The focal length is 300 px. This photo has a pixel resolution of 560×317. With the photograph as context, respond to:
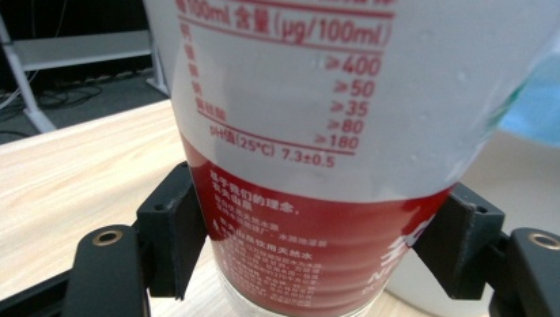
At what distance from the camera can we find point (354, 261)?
6.2 cm

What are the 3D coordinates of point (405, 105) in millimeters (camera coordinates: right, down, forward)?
(17, -7, 39)

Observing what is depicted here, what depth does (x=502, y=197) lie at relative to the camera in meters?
0.154

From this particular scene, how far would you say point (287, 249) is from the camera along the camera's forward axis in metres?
0.059

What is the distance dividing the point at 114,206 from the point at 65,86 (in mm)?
2330

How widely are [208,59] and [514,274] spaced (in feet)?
0.237

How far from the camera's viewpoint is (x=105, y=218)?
26.3cm

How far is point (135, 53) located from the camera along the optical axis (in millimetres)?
2046

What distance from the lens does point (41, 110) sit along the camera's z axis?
5.782 ft

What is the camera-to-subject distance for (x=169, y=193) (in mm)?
74

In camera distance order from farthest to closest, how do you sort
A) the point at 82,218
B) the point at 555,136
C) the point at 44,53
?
the point at 44,53, the point at 82,218, the point at 555,136

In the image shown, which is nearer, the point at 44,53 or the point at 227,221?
the point at 227,221

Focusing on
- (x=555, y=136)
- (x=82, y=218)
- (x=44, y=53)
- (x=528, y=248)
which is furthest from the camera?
(x=44, y=53)

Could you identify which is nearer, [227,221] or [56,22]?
[227,221]

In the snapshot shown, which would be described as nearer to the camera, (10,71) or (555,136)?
(555,136)

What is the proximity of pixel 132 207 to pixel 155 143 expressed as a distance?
0.371ft

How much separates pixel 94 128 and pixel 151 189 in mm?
156

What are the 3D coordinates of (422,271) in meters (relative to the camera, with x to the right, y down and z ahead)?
(0.097, 0.077, 0.203)

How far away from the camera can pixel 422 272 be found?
0.203 metres

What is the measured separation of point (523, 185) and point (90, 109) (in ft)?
7.187

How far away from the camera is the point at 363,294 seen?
0.244 ft

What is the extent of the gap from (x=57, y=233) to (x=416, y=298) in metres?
0.291

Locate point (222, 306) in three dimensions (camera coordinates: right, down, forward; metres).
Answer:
(-0.042, 0.106, 0.211)
